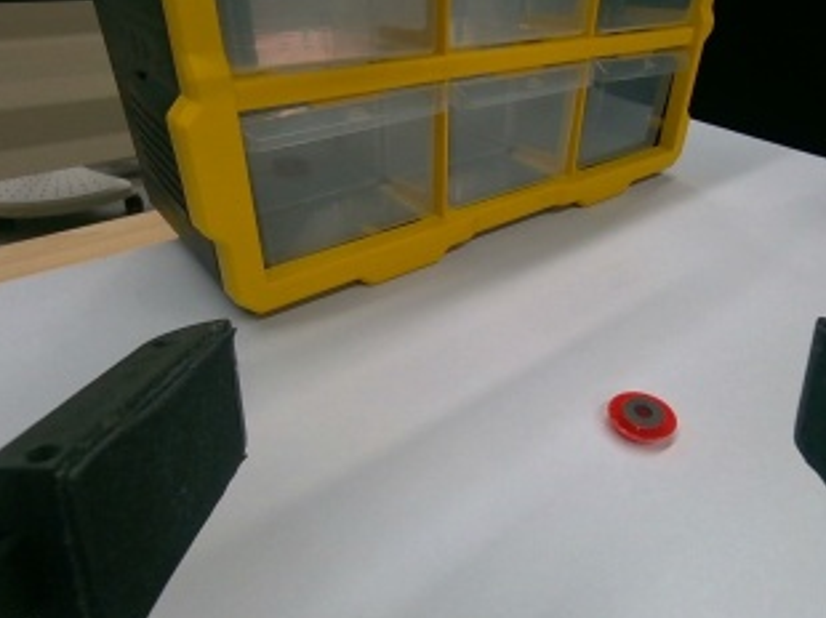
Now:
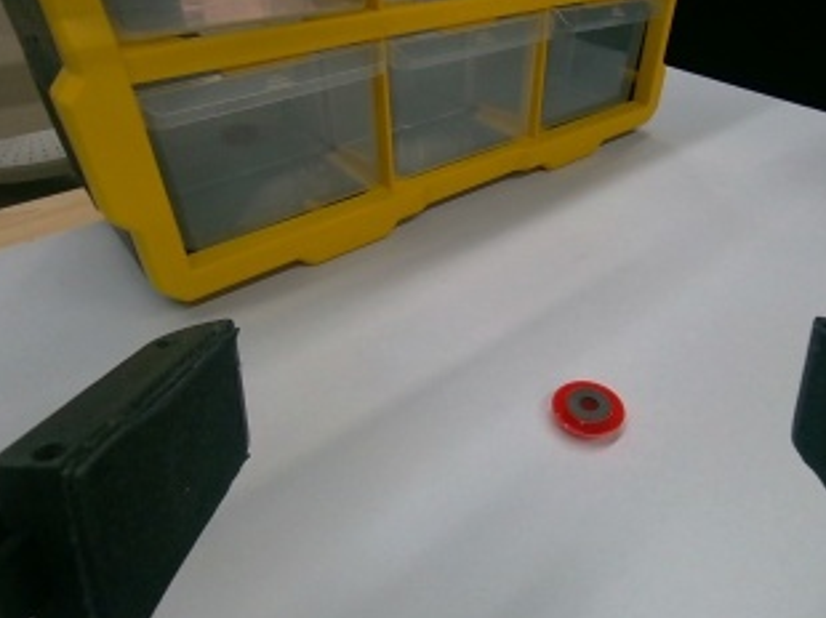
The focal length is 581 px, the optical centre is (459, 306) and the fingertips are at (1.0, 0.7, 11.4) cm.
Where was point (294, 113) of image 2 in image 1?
[349, 148]
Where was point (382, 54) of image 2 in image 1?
[444, 94]
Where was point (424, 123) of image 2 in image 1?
[467, 161]
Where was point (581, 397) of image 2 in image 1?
[635, 406]
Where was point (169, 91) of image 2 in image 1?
[266, 119]
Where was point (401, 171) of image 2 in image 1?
[452, 202]
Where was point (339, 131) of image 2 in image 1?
[392, 166]
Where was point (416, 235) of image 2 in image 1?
[465, 262]
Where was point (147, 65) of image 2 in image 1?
[253, 95]
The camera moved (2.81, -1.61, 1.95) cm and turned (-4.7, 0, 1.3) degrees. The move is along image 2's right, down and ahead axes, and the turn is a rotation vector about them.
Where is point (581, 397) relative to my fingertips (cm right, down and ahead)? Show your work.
Same point in image 1: (635, 406)
Lens distortion: small
Corrected for the turn = (635, 406) rotated by (4.7, 0, -1.3) degrees = (635, 354)
Shift in x = 635 − 581 = 54 px
Pixels from centre = 635 − 459 = 176 px
Depth = (focal length × move right − pixels from centre × move ahead) / shift = (581 × 2.81 − 176 × 1.95) / 54 = (1632.61 − 343.2) / 54 = 1289.41 / 54 = 23.9 cm
Right of the camera = (x − centre x) × depth / focal length = (581 − 459) × 23.9 / 581 = 5.0 cm
Down from the camera = (y − centre y) × depth / focal length = (397 − 306) × 23.9 / 581 = 3.7 cm
From the fingertips = (right, down, depth) − fingertips = (5.0, 3.7, 23.9) − (1.0, 0.7, 11.4) = (4.0, 3.0, 12.5) cm
Between the fingers? no
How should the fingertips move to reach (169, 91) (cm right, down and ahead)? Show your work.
Same point in image 1: (266, 119)
Lens distortion: small
Corrected for the turn = (266, 119) rotated by (4.7, 0, -1.3) degrees = (255, 69)
Shift in x = 255 − 169 = 86 px
Pixels from centre = 255 − 459 = -204 px
Depth = (focal length × move right − pixels from centre × move ahead) / shift = (581 × 2.81 − (-204) × 1.95) / 86 = (1632.61 − (-397.8)) / 86 = 2030.41 / 86 = 23.6 cm
Right of the camera = (x − centre x) × depth / focal length = (169 − 459) × 23.6 / 581 = -11.8 cm
Down from the camera = (y − centre y) × depth / focal length = (91 − 306) × 23.6 / 581 = -8.7 cm
From the fingertips = (right, down, depth) − fingertips = (-11.8, -8.7, 23.6) − (1.0, 0.7, 11.4) = (-12.8, -9.4, 12.2) cm
Between the fingers? no
